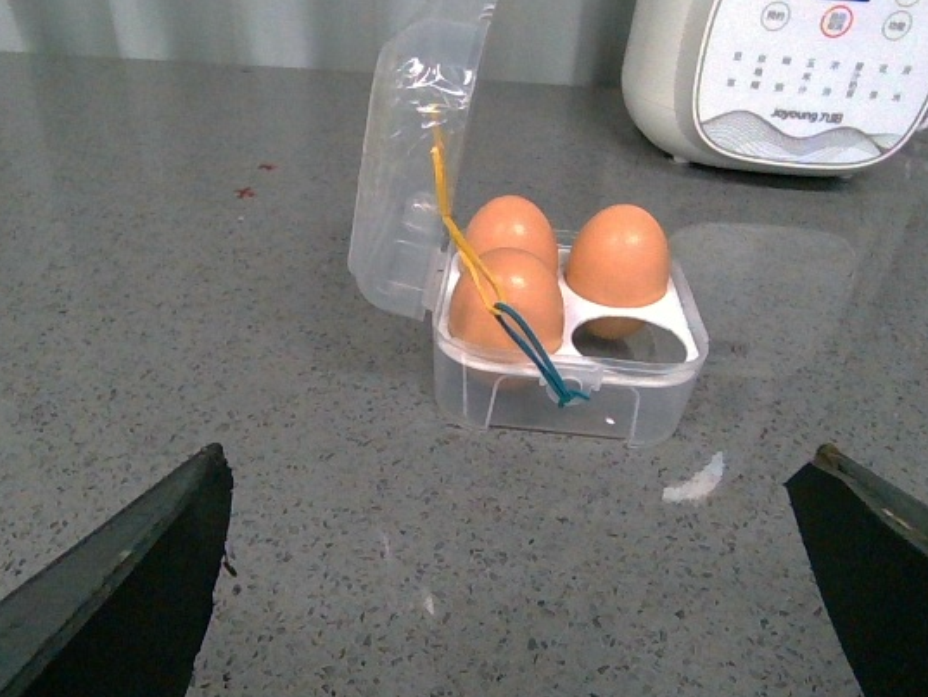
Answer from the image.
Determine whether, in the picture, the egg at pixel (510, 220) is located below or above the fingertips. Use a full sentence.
The egg at pixel (510, 220) appears above the fingertips in the picture.
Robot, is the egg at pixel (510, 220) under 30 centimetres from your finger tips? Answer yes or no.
Yes
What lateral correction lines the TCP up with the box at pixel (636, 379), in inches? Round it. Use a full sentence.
To line the gripper up with the box at pixel (636, 379), it needs to move 2 inches to the right.
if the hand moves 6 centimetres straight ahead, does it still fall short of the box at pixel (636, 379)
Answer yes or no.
Yes
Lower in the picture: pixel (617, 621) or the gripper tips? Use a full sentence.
In the picture, pixel (617, 621) appears lower than the gripper tips.
